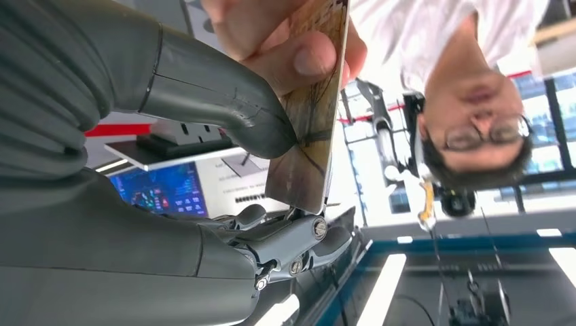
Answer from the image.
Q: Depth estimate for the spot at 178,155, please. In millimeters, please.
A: 991 millimeters
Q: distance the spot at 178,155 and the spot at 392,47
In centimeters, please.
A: 71.9 centimeters
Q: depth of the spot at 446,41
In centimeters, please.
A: 57.6 centimeters
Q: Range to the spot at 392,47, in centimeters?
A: 60.0 centimeters
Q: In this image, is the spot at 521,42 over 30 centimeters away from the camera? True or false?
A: True
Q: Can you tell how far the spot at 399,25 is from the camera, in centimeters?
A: 57.6 centimeters
